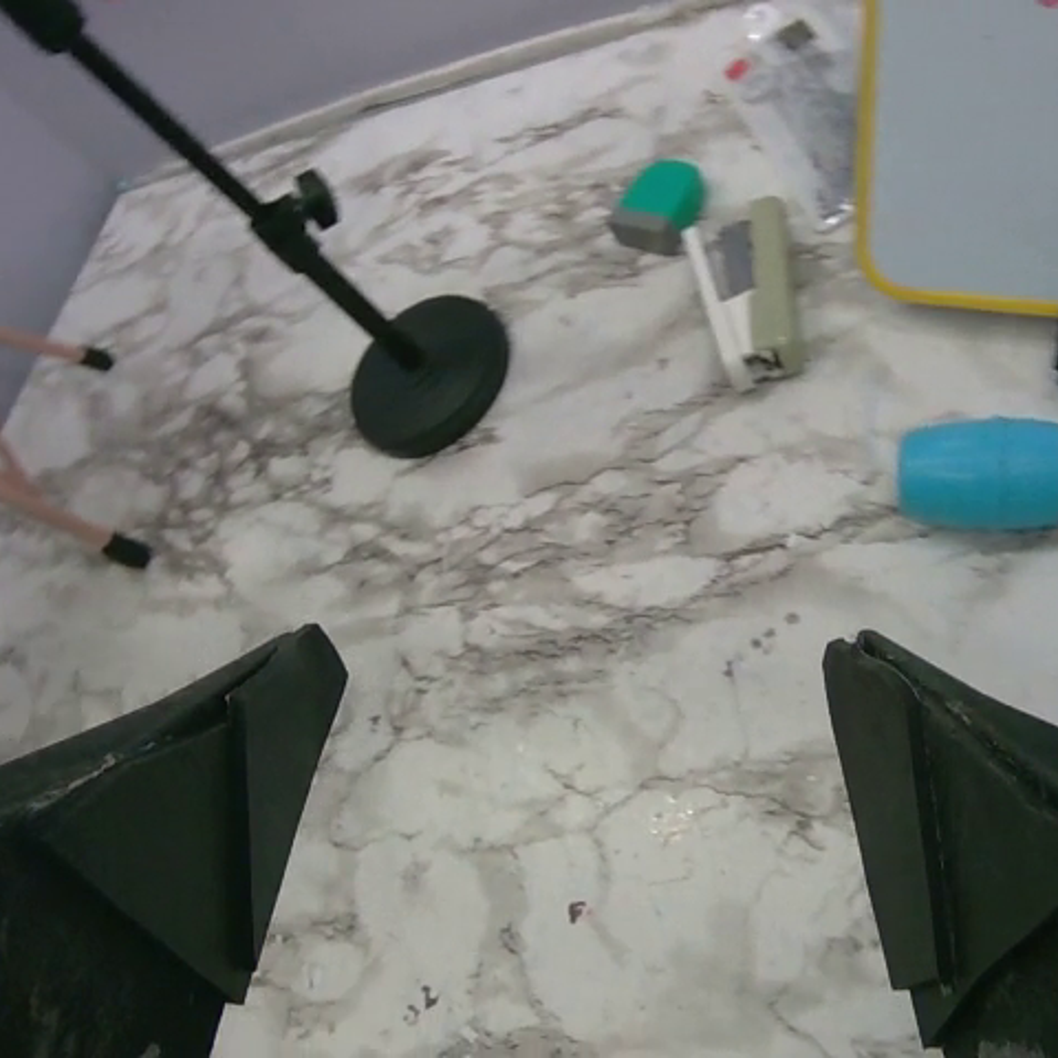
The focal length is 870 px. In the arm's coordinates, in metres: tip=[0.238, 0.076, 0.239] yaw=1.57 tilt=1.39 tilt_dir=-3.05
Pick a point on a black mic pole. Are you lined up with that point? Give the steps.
Black mic pole: pixel (430, 373)
Spot straight below the gripper: (853, 842)
Gap right in the image ~ -0.209 m
Gap up in the image ~ 0.280 m
Image right, in the arm's axes = (cos(yaw), sin(yaw)) = (cos(1.57), sin(1.57)) = (0.001, 1.000)
Image up, in the arm's axes = (-sin(yaw), cos(yaw)) = (-1.000, 0.001)
Move = gap right * image right + gap up * image up = -0.209 * (0.001, 1.000) + 0.280 * (-1.000, 0.001) = (-0.280, -0.209) m
New position = tip + move = (0.238, 0.076) + (-0.280, -0.209) = (-0.042, -0.133) m
Distance to move = sqrt((-0.280)**2 + (-0.209)**2) = 0.349 m
Lined up (within 0.02 m)? 0.349 >= 0.02, so no
